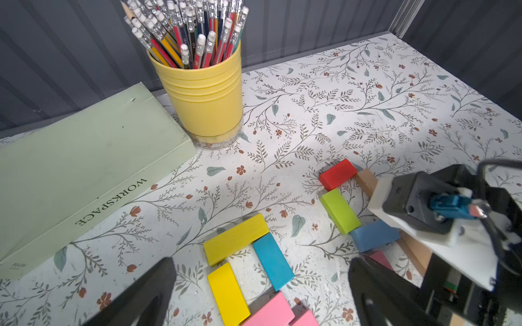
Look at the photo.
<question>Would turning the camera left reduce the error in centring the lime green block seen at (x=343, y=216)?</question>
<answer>no</answer>
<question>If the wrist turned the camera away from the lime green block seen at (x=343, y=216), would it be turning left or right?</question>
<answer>left</answer>
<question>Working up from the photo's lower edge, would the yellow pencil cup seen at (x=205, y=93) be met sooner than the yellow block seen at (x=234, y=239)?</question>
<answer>no</answer>
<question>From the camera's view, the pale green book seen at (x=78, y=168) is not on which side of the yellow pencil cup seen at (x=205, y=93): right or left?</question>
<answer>right</answer>
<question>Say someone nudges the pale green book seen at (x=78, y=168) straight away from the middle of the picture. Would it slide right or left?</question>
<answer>left</answer>
